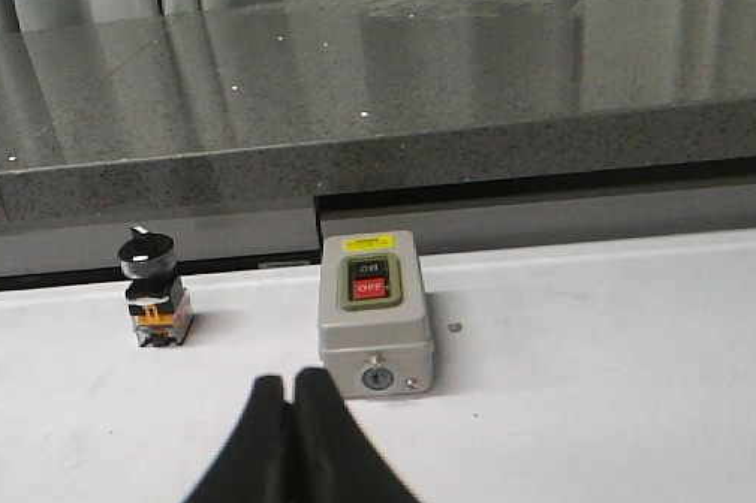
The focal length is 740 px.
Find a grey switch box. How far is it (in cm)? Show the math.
Position in the image: (376, 348)
Edges: (319, 320), (425, 310)
Apparent span = sqrt((425 - 319)^2 + (320 - 310)^2) = 106 px
True span ≈ 5.5 cm
Distance = focal length * true span / apparent span = 740 * 5.5 / 106 = 38.4 cm
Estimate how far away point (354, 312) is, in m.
0.39
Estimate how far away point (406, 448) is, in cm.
36.4
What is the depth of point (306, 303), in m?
0.50
